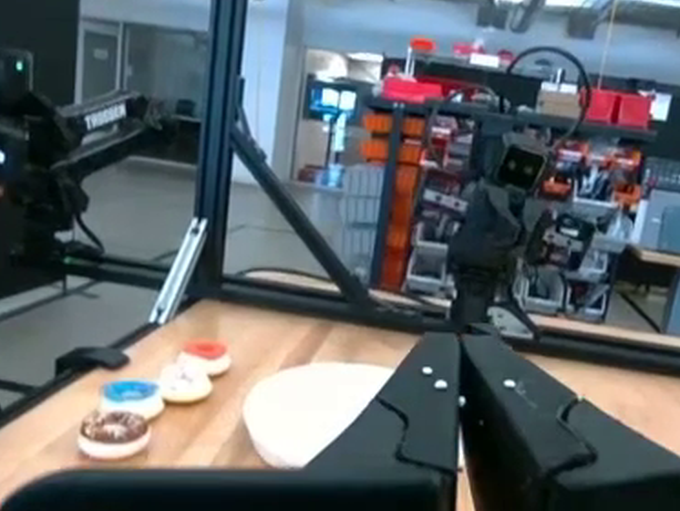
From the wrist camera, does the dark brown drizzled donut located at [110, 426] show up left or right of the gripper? left
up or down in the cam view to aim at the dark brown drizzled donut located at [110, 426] down
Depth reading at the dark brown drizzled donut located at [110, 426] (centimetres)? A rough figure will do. 43 centimeters
